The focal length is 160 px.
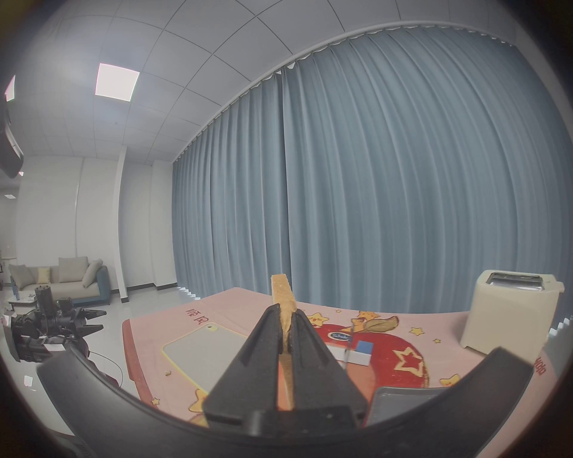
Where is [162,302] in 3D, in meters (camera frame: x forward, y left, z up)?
(2.051, 2.116, -1.251)

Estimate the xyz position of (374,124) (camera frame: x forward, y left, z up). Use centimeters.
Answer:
(81.9, -58.5, 69.2)

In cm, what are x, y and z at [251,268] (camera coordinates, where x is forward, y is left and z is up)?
(150.1, 35.0, -39.7)

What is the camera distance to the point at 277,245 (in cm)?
125.4

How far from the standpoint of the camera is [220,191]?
175.2 cm

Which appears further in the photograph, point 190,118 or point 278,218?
point 190,118

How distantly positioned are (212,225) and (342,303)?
5.572 feet

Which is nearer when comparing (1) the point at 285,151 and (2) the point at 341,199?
(2) the point at 341,199

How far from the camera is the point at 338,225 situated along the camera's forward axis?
1018mm

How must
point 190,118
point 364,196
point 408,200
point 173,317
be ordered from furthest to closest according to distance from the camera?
point 190,118
point 364,196
point 408,200
point 173,317

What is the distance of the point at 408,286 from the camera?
0.740 m

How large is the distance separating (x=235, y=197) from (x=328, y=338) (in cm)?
151.8

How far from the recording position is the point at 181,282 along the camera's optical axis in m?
2.712

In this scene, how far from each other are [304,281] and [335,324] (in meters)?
0.728

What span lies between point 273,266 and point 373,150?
45.32 inches

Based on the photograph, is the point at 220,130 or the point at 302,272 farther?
the point at 220,130

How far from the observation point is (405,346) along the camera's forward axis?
25.2cm

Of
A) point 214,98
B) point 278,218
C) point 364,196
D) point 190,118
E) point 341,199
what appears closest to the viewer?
point 364,196

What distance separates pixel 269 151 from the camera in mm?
1316

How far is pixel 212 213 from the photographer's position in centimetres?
187.9

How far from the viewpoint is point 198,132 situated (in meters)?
2.194

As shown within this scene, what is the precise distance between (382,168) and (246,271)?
4.820ft

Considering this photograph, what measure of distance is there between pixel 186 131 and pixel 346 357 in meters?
3.275
